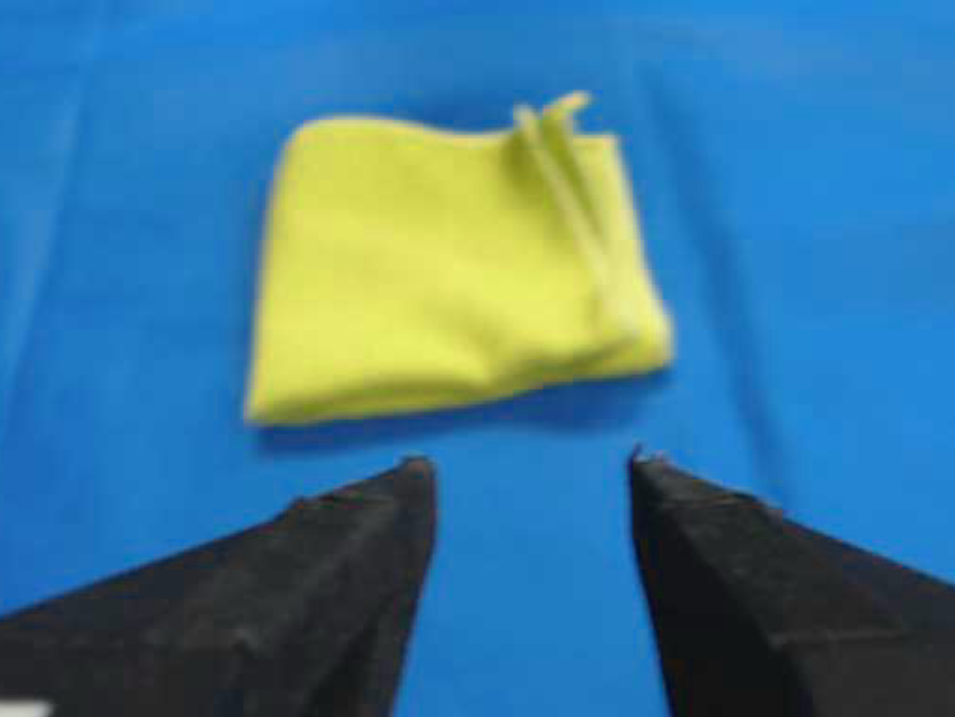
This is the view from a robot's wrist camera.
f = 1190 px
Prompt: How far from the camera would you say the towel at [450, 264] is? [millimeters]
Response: 455 mm.

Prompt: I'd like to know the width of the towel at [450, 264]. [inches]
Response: 5.9 in.

